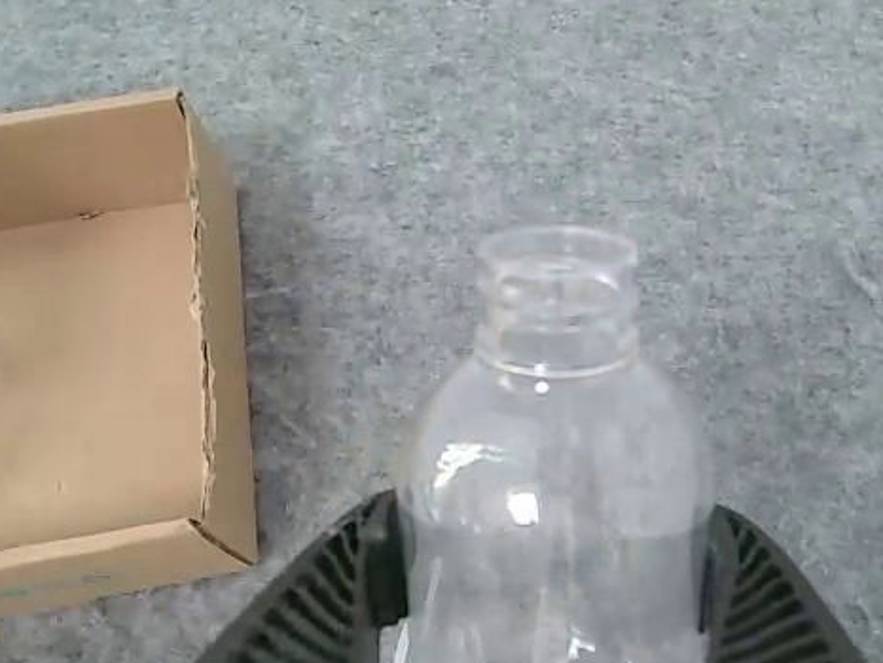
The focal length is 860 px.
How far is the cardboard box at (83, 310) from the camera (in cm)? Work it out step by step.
Physical size ≈ 16.0 cm
Opposite edges: (71, 107), (101, 595)
Size in pixels = √((101 − 71)² + (595 − 107)²) = 489 px
Depth = focal length × physical size ÷ size in pixels = 860 × 16.0 ÷ 489 = 28.1 cm
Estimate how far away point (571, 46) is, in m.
0.353
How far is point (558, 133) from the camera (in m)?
0.336
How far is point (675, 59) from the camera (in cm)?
34.8
